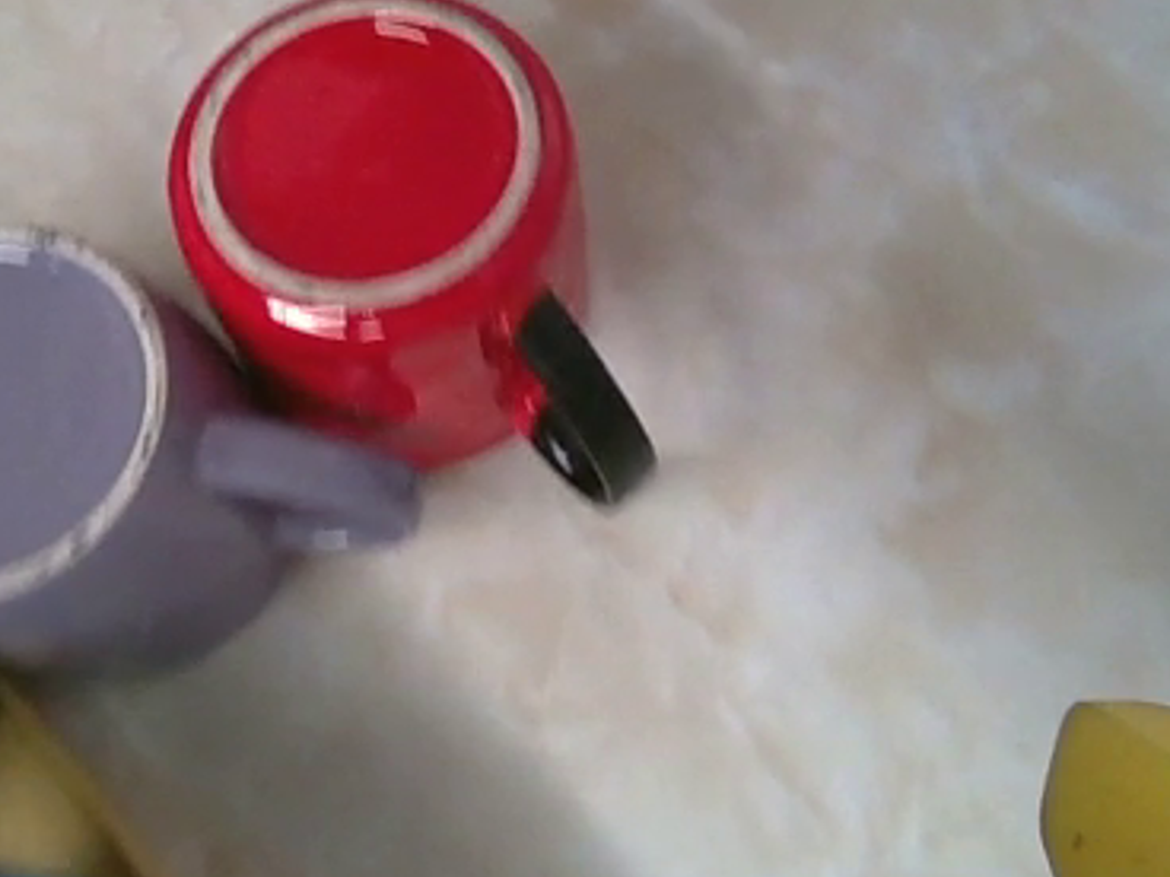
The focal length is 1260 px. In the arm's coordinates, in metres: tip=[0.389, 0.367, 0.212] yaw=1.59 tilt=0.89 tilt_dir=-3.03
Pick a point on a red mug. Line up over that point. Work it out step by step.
Red mug: at (373, 154)
Where the gripper would land: (537, 835)
Error right in the image ≈ -0.024 m
Error up in the image ≈ 0.121 m
Image right, in the arm's axes = (cos(yaw), sin(yaw)) = (cos(1.59), sin(1.59)) = (-0.019, 1.000)
Image up, in the arm's axes = (-sin(yaw), cos(yaw)) = (-1.000, -0.019)
Move = error right × image right + error up × image up = -0.024 × (-0.019, 1.000) + 0.121 × (-1.000, -0.019) = (-0.121, -0.026) m
Target = tip + move = (0.389, 0.367) + (-0.121, -0.026) = (0.268, 0.341) m
Distance to move = √((-0.121)² + (-0.026)²) = 0.124 m
Lined up already (within 0.02 m)? 0.124 ≥ 0.02, so no
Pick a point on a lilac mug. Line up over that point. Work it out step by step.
Lilac mug: at (33, 459)
Where the gripper would land: (537, 835)
Error right in the image ≈ -0.086 m
Error up in the image ≈ 0.062 m
Image right, in the arm's axes = (cos(yaw), sin(yaw)) = (cos(1.59), sin(1.59)) = (-0.019, 1.000)
Image up, in the arm's axes = (-sin(yaw), cos(yaw)) = (-1.000, -0.019)
Move = error right × image right + error up × image up = -0.086 × (-0.019, 1.000) + 0.062 × (-1.000, -0.019) = (-0.060, -0.087) m
Target = tip + move = (0.389, 0.367) + (-0.060, -0.087) = (0.329, 0.280) m
Distance to move = √((-0.060)² + (-0.087)²) = 0.106 m
Lined up already (within 0.02 m)? 0.106 ≥ 0.02, so no
